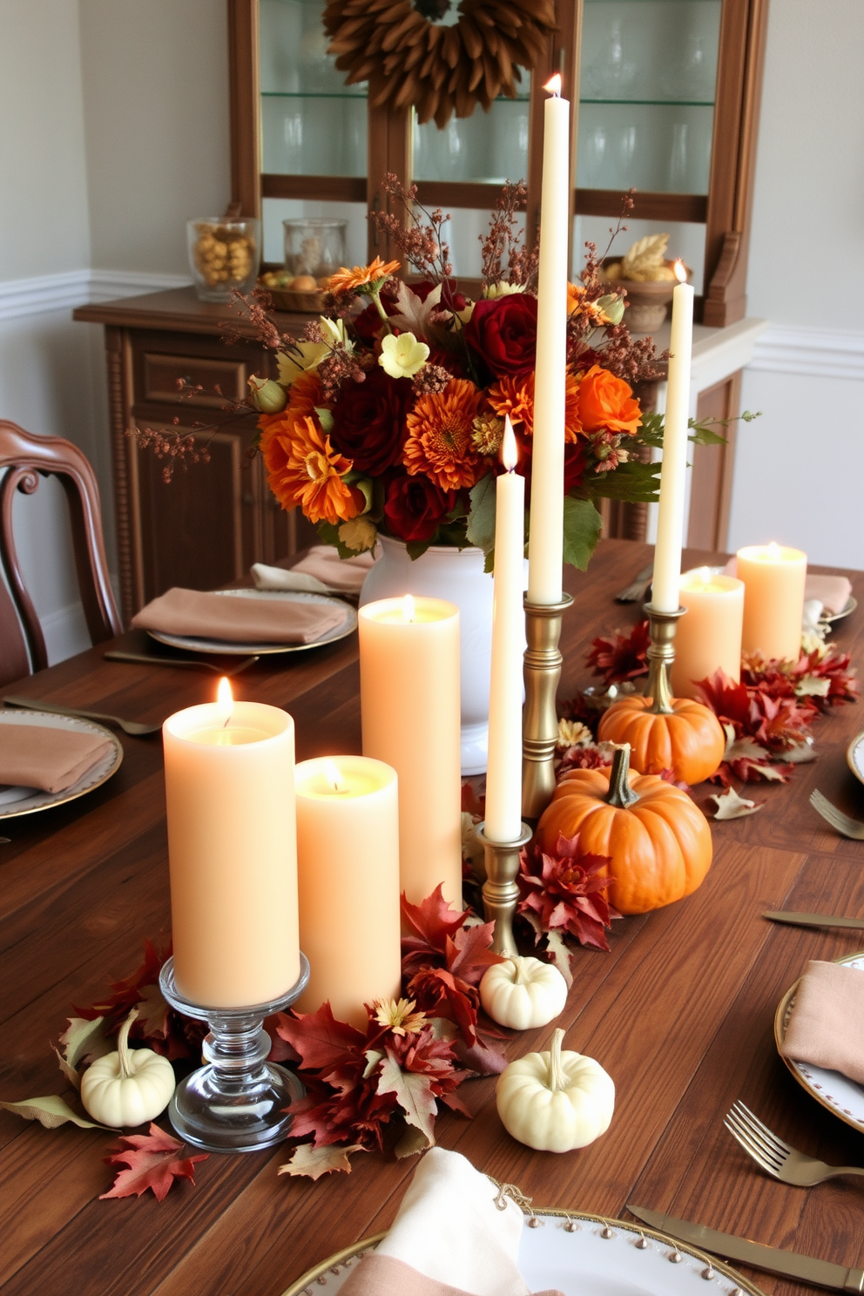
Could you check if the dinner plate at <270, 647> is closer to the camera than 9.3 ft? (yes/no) Yes
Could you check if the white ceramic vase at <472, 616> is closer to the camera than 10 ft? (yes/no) Yes
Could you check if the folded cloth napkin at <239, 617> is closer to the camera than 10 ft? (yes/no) Yes
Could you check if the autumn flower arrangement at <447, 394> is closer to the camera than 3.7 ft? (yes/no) No
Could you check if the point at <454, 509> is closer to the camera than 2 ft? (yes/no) No
